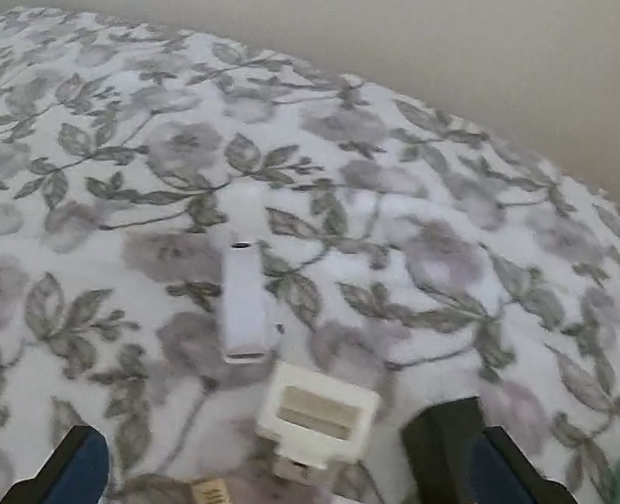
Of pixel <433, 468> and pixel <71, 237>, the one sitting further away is pixel <71, 237>.
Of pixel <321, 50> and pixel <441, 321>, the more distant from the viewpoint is pixel <321, 50>.
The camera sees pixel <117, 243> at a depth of 11.2 inches.
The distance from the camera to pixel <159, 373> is 9.4 inches.
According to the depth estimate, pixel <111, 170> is 13.4 inches from the camera.
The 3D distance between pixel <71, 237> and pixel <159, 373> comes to 4.7 inches.
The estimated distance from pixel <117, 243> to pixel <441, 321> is 8.1 inches.
